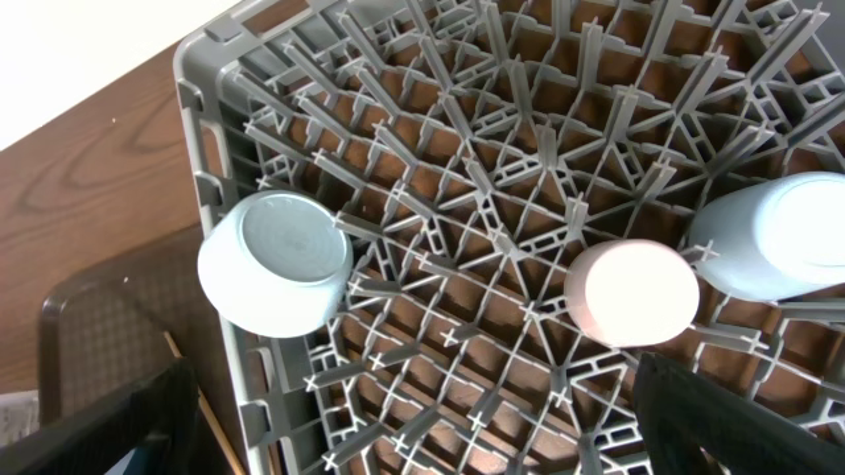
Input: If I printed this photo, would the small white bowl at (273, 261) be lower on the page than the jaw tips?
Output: No.
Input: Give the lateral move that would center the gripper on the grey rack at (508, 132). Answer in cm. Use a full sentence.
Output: Taken left-right from the claw, the grey rack at (508, 132) is located 7.6 cm right.
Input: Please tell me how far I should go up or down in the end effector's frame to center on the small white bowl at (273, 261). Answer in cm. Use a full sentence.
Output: The gripper's vertical error to the small white bowl at (273, 261), expressed in its own frame, is 6.8 cm down.
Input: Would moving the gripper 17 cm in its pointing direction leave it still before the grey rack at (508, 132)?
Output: Yes.
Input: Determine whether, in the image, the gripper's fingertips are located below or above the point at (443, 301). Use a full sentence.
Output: The gripper's fingertips appear below the point at (443, 301) in the image.
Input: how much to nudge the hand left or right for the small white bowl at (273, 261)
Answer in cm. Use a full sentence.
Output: Taken left-right from the claw, the small white bowl at (273, 261) is located 10.0 cm left.
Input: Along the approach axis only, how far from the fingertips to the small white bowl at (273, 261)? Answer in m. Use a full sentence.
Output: The axial distance from the jaws to the small white bowl at (273, 261) is 0.187 m.
